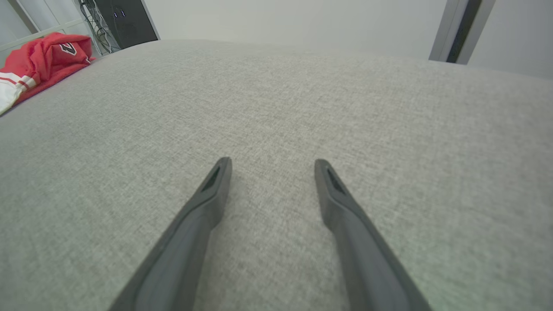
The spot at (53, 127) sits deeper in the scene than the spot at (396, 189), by 88 mm.
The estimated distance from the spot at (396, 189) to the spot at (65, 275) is 144 mm.
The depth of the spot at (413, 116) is 127 mm.
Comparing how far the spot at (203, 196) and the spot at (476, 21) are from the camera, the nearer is the spot at (203, 196).
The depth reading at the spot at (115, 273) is 80 mm.
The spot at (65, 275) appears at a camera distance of 82 mm.
